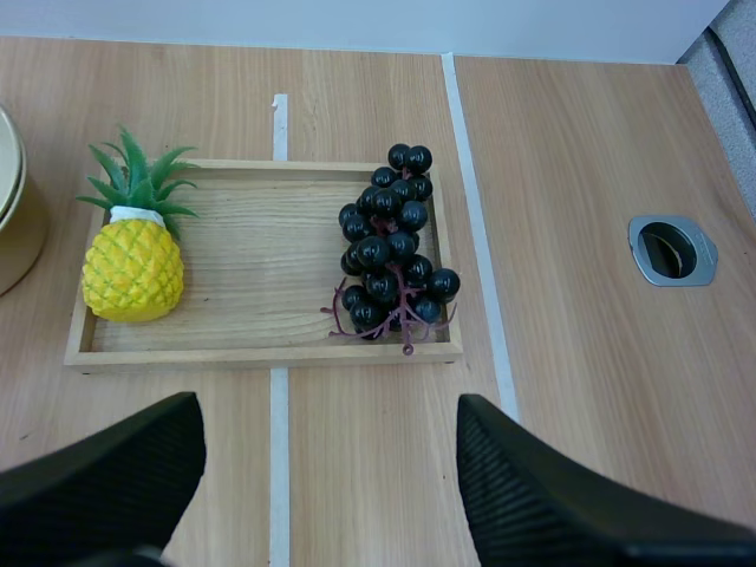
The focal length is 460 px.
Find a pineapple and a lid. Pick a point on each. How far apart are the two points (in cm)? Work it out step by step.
Pineapple: at (132, 280), depth: about 27.3 cm
Lid: at (8, 141), depth: about 28.6 cm
Gap in the image plane: about 12.2 cm
Depth gap = 28.6 - 27.3 = 1.3 cm
Total distance = sqrt(gap in the image plane^2 + depth gap^2) = sqrt(12.2^2 + 1.3^2) = 12.3 cm
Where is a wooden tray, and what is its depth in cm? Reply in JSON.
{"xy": [264, 247], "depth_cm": 35.2}
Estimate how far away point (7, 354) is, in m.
0.310
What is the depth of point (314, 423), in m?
0.317
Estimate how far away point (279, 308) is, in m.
0.336
